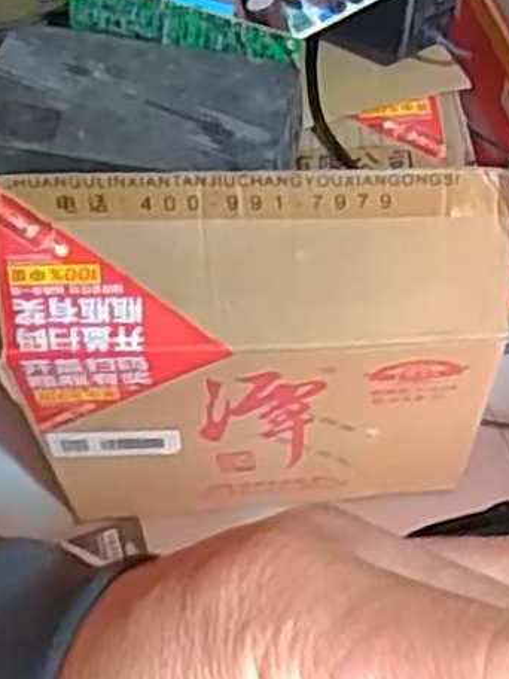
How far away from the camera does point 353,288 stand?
24.01 inches

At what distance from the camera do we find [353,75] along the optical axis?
2.397 ft

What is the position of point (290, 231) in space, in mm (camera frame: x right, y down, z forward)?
(21, -63, 598)

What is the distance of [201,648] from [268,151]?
44.5 cm

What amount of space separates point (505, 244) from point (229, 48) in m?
0.22

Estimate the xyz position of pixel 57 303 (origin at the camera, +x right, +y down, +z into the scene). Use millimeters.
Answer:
(-115, -24, 630)

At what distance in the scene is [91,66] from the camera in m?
0.64

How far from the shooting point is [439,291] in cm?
60.7

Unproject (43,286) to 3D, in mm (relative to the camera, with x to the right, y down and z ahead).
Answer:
(-122, -34, 626)

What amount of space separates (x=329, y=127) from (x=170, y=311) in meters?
0.18

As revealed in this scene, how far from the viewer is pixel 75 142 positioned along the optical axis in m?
0.61

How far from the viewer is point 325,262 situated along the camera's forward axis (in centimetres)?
60.5

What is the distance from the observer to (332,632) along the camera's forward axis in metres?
0.18

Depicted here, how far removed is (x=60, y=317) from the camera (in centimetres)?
63.5

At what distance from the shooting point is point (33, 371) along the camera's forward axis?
661 mm

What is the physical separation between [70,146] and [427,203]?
213mm
